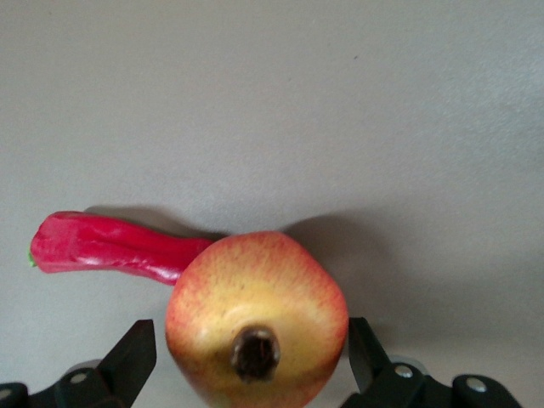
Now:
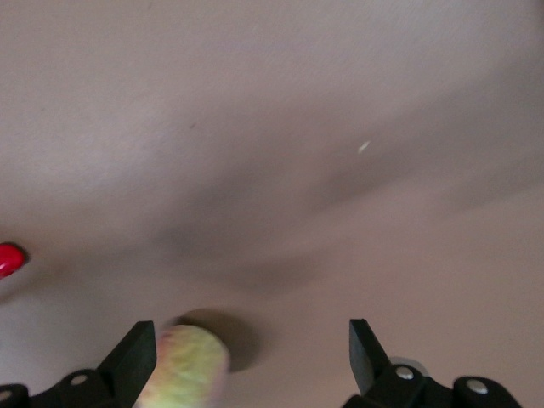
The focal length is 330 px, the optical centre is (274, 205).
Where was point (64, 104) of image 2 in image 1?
[399, 55]
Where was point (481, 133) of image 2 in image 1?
out of view
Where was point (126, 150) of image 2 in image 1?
[483, 140]
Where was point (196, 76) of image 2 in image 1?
out of view
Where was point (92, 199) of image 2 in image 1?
[377, 213]
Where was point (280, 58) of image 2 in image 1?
out of view
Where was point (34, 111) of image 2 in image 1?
[342, 62]
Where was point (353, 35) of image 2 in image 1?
out of view
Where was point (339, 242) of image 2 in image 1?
out of view
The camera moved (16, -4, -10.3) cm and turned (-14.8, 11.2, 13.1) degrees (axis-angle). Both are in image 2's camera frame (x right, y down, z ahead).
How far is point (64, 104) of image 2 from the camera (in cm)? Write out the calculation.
Same point in image 1: (399, 55)
Lens distortion: small
Corrected for the turn = (399, 55) rotated by (14.8, -11.2, -13.1) degrees = (294, -75)
Disparity in x = 294 − 64 = 230 px
Pixels from centre = 294 − 274 = 20 px
Depth = (focal length × move right − pixels from centre × move ahead) / disparity = (330 × 16 − 20 × (-10.3)) / 230 = (5280 − (-206)) / 230 = 5486 / 230 = 23.9 cm
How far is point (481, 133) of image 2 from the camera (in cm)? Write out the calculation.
Same point in image 1: out of view, so can't triangulate
Estimated depth ≈ 20.9 cm
